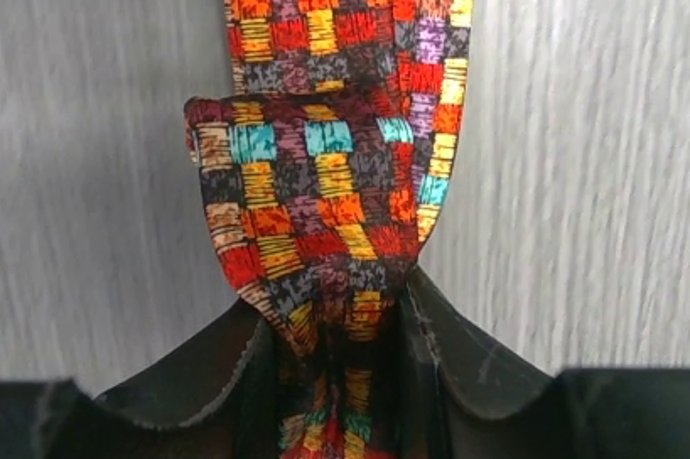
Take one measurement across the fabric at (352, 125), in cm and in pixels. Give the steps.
True size ≈ 5.5 cm
Opposite edges: (186, 115), (458, 132)
Size in the image = √((458 − 186)² + (132 − 115)²) = 273 px
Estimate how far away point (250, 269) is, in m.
0.111
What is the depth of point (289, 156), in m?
0.115
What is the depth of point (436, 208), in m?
0.137
